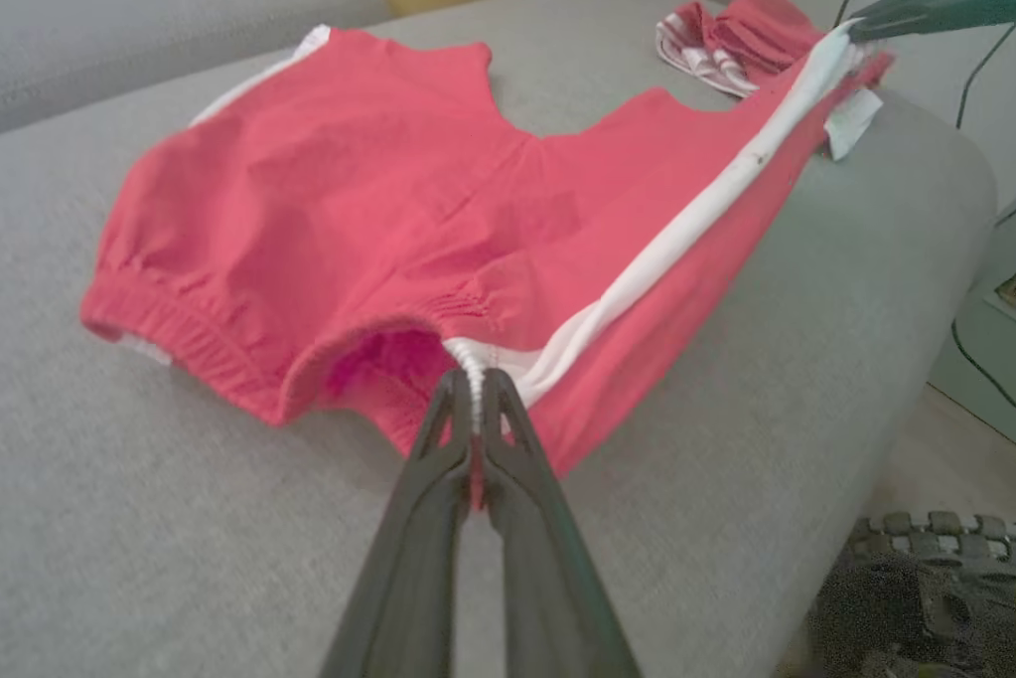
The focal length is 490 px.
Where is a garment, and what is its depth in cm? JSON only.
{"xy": [356, 190], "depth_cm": 24.7}
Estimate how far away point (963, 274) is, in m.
0.333
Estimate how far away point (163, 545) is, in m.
0.158
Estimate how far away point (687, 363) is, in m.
0.233
